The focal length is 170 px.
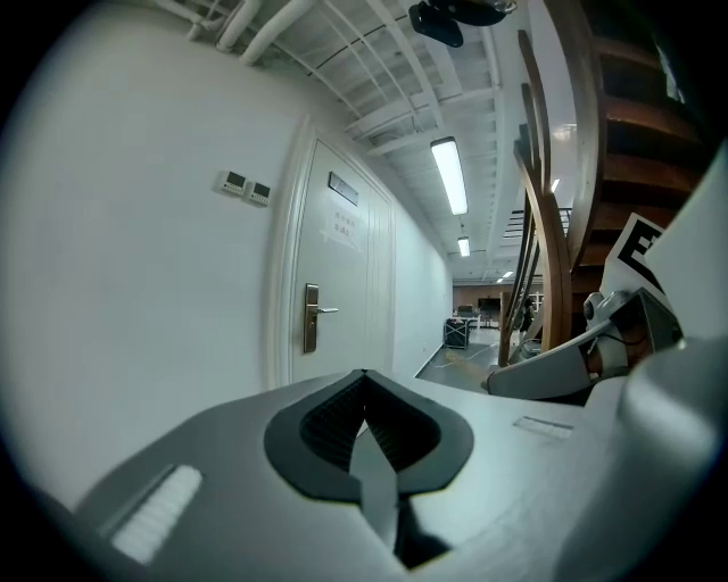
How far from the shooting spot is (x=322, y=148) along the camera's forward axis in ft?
2.70

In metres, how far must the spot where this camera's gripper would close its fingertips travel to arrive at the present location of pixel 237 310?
0.60

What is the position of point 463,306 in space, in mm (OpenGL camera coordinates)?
(2688, -488, -4275)

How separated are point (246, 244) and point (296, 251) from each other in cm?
22.5

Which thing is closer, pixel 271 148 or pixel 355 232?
pixel 271 148

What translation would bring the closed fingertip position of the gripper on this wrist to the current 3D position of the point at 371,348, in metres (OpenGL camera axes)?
(0.043, -0.384, -1.097)

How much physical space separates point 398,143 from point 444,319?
11.664 ft

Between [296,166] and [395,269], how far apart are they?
1.08 metres

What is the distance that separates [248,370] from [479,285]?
5136 mm

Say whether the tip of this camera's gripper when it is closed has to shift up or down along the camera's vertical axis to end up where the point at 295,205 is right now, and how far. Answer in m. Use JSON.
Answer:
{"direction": "up", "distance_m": 0.430}

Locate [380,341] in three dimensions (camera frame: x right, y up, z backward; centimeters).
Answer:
(12.7, -42.0, -131.3)

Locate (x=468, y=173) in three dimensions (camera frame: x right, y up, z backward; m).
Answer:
(1.175, 1.309, -1.561)

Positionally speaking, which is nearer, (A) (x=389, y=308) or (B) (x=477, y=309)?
(A) (x=389, y=308)

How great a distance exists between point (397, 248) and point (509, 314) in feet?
6.75

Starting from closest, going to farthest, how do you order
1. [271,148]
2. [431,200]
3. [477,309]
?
[271,148] < [431,200] < [477,309]

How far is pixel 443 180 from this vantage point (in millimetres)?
1356

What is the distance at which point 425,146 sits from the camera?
1.29 meters

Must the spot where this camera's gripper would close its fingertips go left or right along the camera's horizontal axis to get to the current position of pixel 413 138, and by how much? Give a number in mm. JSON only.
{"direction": "right", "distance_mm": 355}

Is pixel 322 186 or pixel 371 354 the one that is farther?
pixel 371 354

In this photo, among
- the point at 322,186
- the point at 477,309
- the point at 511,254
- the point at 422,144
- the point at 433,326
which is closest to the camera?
the point at 322,186

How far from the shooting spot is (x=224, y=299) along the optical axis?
1.573ft

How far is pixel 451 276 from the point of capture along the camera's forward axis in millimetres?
4308

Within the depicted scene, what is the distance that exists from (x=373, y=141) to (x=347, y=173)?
683 millimetres

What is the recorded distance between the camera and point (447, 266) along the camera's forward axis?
13.459ft

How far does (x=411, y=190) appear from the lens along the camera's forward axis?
6.618 feet

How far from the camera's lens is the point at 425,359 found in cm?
246.8

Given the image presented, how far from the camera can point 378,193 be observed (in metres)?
1.33
